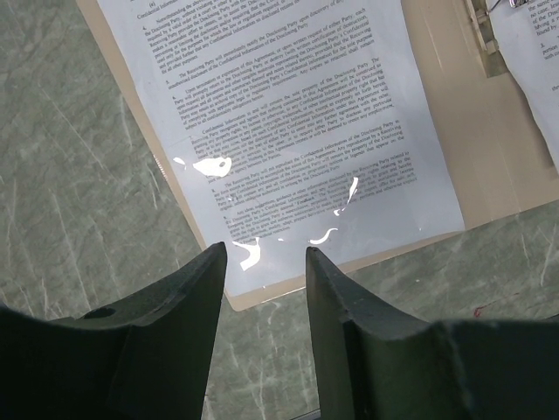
Between pixel (48, 177) and pixel (402, 132), the greater distance from the camera belongs to pixel (48, 177).
Of pixel (102, 46) and pixel (241, 350), the one in front from the camera's view is pixel (102, 46).
The distance from the camera to pixel (445, 110) comes out to 0.253m.
Out of pixel (458, 192) and pixel (415, 359), the one further from the camera is pixel (458, 192).
